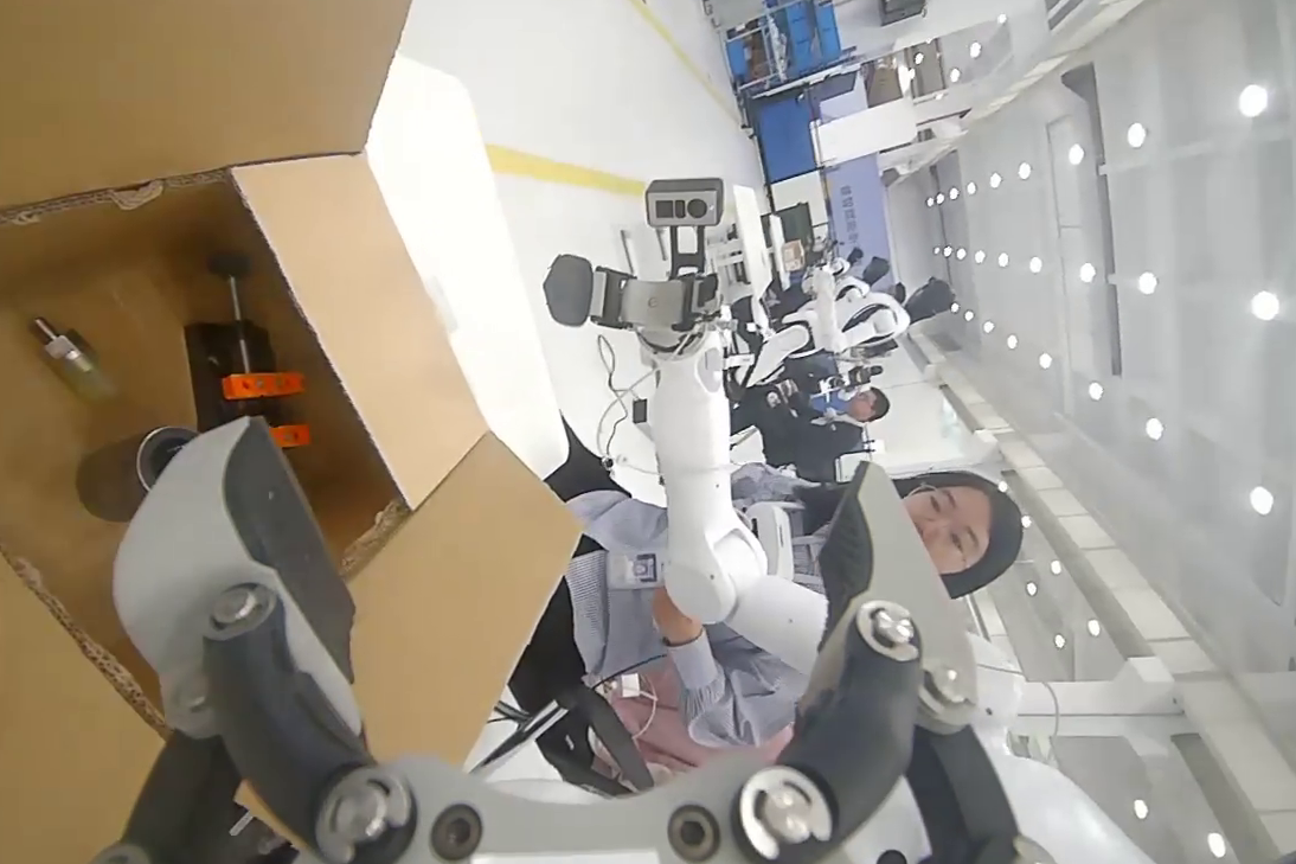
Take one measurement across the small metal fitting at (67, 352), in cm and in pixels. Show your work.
Real size ≈ 5.7 cm
Endpoints: (49, 322), (98, 401)
Apparent size = sqrt((98 - 49)^2 + (401 - 322)^2) = 93 px
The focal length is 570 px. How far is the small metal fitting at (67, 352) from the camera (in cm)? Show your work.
Distance from the camera = focal length * real size / apparent size = 570 * 5.7 / 93 = 34.9 cm
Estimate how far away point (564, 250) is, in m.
2.54
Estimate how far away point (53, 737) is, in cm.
19.2
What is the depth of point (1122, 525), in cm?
601.7
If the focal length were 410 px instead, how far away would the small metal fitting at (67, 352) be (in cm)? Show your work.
Distance from the camera = focal length * real size / apparent size = 410 * 5.7 / 93 = 25.1 cm
